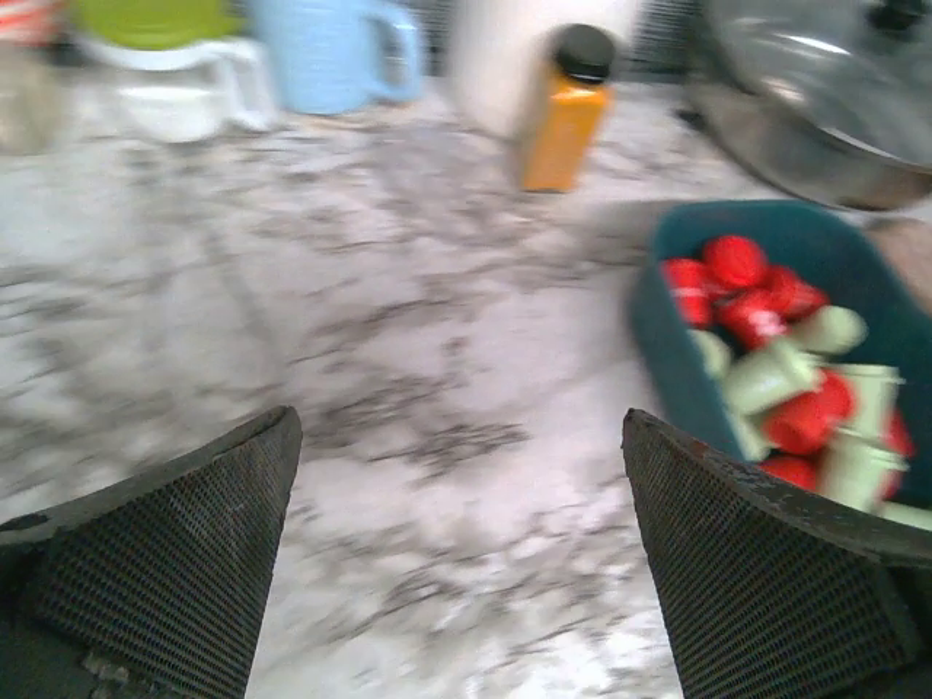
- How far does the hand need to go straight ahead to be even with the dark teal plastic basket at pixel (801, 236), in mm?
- Approx. 222 millimeters.
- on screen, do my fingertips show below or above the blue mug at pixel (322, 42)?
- The fingertips appear below the blue mug at pixel (322, 42) in the picture.
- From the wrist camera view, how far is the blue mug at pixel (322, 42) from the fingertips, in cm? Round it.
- It's 32 centimeters.
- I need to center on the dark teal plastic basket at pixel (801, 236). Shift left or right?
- For the dark teal plastic basket at pixel (801, 236), it's right.
